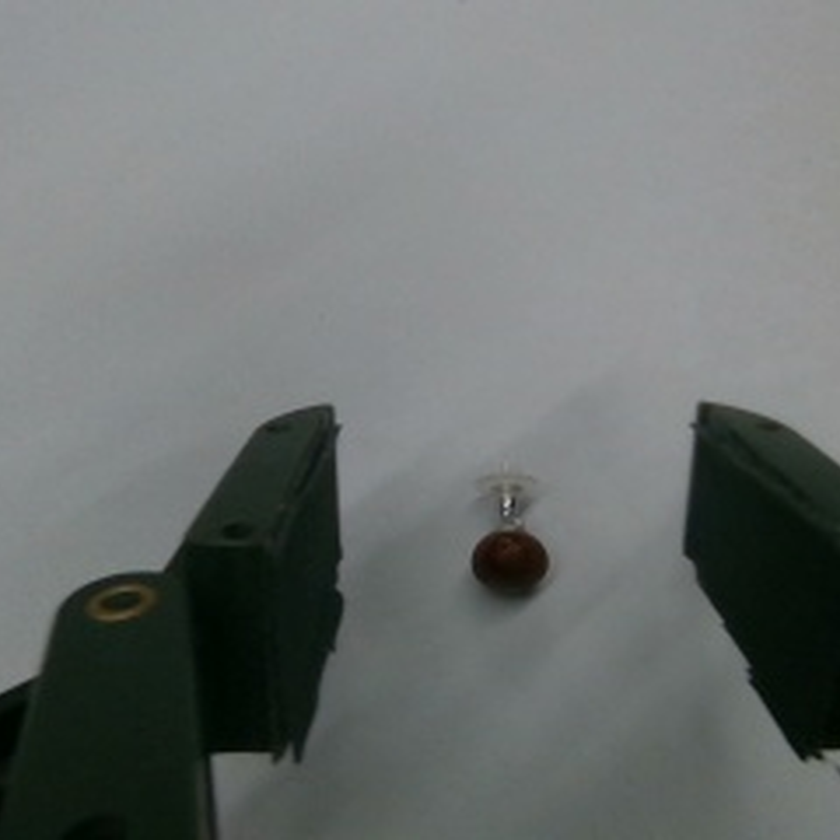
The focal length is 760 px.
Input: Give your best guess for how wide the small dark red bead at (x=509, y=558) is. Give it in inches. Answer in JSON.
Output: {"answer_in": 0.4}
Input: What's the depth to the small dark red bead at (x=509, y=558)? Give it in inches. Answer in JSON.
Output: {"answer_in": 4.6}
